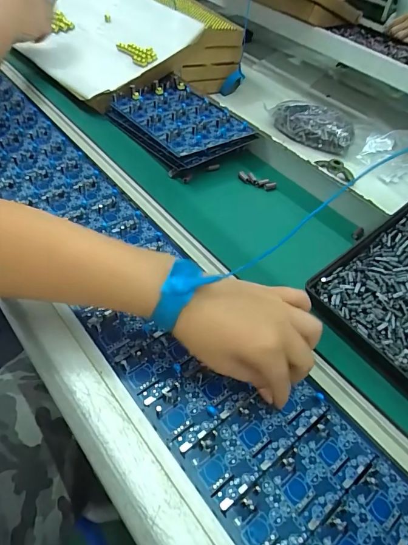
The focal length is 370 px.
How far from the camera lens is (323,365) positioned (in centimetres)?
34.1

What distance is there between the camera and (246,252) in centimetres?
50.6

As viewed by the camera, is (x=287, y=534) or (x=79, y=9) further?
(x=79, y=9)

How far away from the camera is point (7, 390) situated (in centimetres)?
44.3

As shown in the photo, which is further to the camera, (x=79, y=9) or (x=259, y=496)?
(x=79, y=9)

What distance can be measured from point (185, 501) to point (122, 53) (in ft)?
2.25

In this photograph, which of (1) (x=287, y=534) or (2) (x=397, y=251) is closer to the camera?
(1) (x=287, y=534)

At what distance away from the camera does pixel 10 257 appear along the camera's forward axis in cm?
27.9

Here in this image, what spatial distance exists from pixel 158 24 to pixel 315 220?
1.580 ft

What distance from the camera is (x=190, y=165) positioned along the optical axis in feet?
1.63

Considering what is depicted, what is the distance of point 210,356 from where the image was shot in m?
0.28

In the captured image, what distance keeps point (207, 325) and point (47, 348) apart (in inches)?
5.84

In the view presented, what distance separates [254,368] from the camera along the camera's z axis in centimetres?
29.0

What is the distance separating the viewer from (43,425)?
1.409ft

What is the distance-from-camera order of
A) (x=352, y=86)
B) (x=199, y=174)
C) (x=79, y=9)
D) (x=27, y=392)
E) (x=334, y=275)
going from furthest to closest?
(x=352, y=86) → (x=79, y=9) → (x=199, y=174) → (x=27, y=392) → (x=334, y=275)

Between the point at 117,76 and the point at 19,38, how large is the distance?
159 mm

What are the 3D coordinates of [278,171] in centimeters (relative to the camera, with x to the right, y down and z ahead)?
(10.9, -14.7, 53.4)

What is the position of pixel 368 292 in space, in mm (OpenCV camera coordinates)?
(169, 20, 377)

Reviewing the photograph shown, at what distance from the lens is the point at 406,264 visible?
1.281 ft

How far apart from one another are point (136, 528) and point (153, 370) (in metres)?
0.12

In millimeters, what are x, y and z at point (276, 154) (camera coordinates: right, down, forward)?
(104, -169, 529)

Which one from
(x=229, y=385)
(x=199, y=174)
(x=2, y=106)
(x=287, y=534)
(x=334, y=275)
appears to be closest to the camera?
(x=287, y=534)
